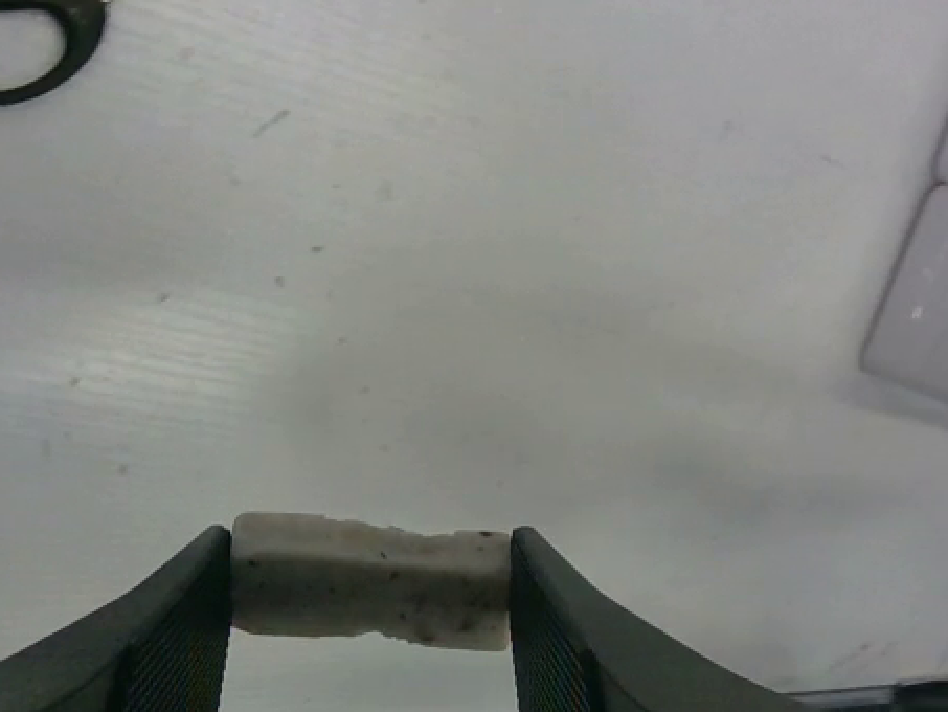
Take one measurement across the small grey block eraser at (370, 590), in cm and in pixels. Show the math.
Real span ≈ 1.9 cm
Endpoints: (367, 632), (375, 525)
Span in the image = √((375 - 367)² + (632 - 525)²) = 107 px
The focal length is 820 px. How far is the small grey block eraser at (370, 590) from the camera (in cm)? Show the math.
Depth = focal length · real span / span in the image = 820 · 1.9 / 107 = 14.6 cm
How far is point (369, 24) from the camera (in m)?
0.240
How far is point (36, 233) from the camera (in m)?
0.222
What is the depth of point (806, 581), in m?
0.450
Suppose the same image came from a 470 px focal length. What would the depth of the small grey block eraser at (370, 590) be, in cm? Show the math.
Depth = focal length · real span / span in the image = 470 · 1.9 / 107 = 8.3 cm
